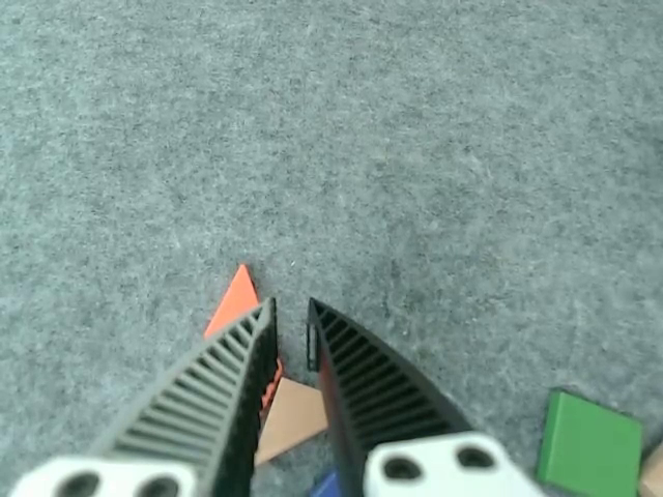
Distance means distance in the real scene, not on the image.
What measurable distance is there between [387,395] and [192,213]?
15.0 centimetres

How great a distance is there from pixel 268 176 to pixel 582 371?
0.165 metres

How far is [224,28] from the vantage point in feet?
0.846

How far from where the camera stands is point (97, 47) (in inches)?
9.65

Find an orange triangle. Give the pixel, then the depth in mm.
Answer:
[235, 298], 190 mm

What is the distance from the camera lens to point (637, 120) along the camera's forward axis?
10.22 inches

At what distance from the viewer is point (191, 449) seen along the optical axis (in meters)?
0.076

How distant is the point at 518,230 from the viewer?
0.226 meters

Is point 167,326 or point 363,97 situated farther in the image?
point 363,97

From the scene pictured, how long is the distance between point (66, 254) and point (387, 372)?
0.536 feet

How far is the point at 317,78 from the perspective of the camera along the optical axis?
25.1 centimetres

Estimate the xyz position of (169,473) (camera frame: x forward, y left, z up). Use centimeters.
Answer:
(6.7, 2.3, -3.2)

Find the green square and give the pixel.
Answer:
(591, 451)

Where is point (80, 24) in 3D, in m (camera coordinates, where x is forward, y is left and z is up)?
(0.250, 0.133, 0.120)

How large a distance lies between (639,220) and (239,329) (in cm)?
21.7

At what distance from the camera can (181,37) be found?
25.2cm

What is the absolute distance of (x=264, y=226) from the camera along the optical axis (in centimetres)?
21.5

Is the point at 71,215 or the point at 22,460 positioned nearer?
the point at 22,460

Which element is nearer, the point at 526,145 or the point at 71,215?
the point at 71,215
